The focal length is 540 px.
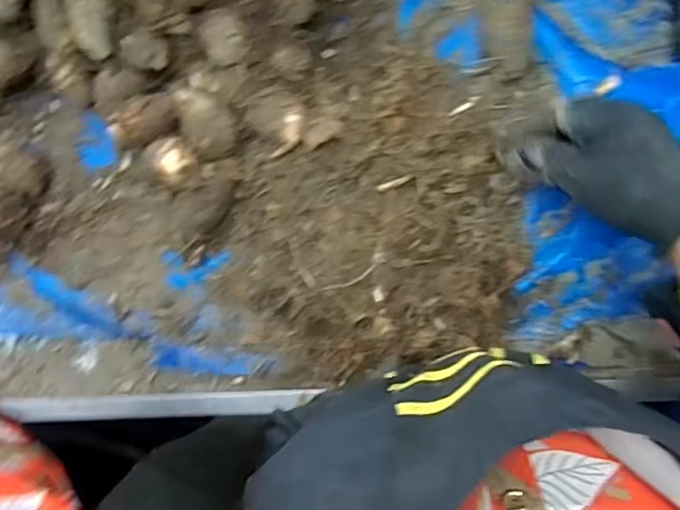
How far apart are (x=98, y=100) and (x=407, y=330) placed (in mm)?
355

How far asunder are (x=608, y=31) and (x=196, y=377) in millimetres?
475

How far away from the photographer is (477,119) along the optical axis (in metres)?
0.485

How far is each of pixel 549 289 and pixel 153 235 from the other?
36.4 centimetres

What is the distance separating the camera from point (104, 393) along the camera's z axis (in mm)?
521

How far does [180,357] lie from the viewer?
507 mm

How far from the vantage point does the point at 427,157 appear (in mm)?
466

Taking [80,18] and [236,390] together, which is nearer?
[80,18]

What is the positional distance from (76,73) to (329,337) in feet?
1.095

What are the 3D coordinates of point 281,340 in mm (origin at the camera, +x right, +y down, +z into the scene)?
(-55, 81, 500)

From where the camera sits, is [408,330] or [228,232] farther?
[228,232]

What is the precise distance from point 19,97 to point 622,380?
61.5 centimetres

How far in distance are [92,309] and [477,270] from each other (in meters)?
0.373

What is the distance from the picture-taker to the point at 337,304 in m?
0.459

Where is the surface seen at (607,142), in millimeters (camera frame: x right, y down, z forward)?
(170, -70, 361)

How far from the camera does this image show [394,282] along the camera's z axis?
0.463m

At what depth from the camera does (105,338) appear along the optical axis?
0.529 m

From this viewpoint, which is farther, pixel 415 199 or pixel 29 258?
pixel 29 258

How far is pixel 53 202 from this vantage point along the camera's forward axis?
0.524 m

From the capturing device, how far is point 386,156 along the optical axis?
1.532ft

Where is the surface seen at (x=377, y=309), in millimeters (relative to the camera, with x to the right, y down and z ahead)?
(32, 47, 460)
